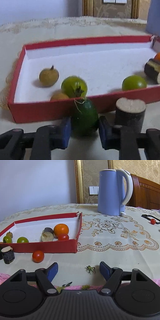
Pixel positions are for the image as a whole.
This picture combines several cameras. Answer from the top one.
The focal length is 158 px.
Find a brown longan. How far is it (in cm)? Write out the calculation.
Pixel: (49, 78)
Opposite edges: (39, 80), (58, 73)
Span in the image = sqrt((58 - 39)^2 + (80 - 73)^2) = 20 px
True span ≈ 3.1 cm
Depth = focal length * true span / span in the image = 158 * 3.1 / 20 = 24.5 cm
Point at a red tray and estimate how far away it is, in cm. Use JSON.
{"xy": [56, 109], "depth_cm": 16.9}
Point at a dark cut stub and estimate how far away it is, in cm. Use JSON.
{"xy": [130, 114], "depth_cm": 15.2}
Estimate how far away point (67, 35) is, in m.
0.457
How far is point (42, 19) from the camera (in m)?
0.655
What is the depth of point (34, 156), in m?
0.066
